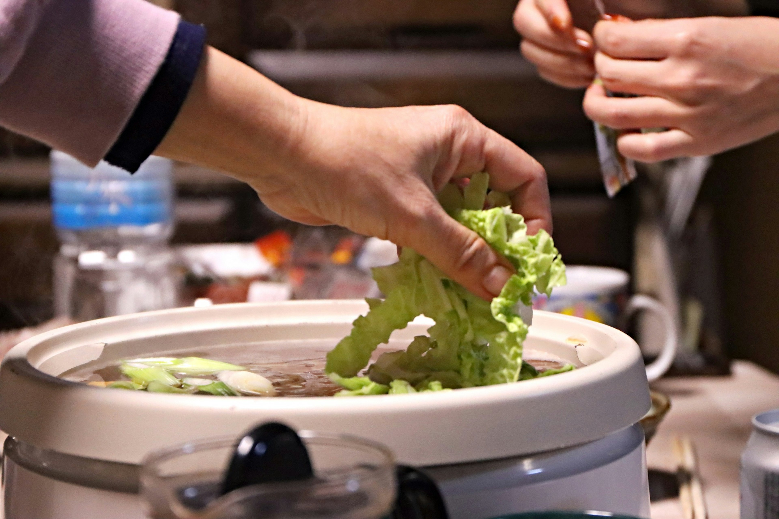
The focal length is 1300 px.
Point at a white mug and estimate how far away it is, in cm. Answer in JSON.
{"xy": [609, 306], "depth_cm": 96.8}
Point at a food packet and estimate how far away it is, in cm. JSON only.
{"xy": [613, 158], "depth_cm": 86.3}
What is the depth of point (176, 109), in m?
0.548
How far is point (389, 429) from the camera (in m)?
0.512
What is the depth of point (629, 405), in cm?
55.3
